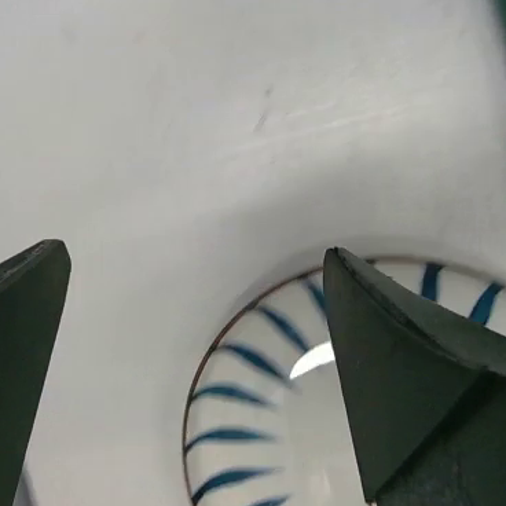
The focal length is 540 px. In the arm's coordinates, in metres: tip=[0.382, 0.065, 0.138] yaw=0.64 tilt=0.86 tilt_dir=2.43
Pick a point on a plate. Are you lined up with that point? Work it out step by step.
Plate: pixel (267, 443)
Going straight down, the gripper lands at: (266, 218)
Offset right in the picture: about 0.002 m
Offset up in the picture: about -0.118 m
Picture right, in the arm's axes = (cos(yaw), sin(yaw)) = (cos(0.64), sin(0.64)) = (0.802, 0.597)
Picture up, in the arm's axes = (-sin(yaw), cos(yaw)) = (-0.597, 0.802)
Move = offset right * picture right + offset up * picture up = 0.002 * (0.802, 0.597) + (-0.118) * (-0.597, 0.802) = (0.072, -0.093) m
Goal = tip + move = (0.382, 0.065) + (0.072, -0.093) = (0.454, -0.028) m
Distance to move = sqrt(0.072^2 + (-0.093)^2) = 0.118 m
Lined up (within 0.02 m)? 0.118 >= 0.02, so no
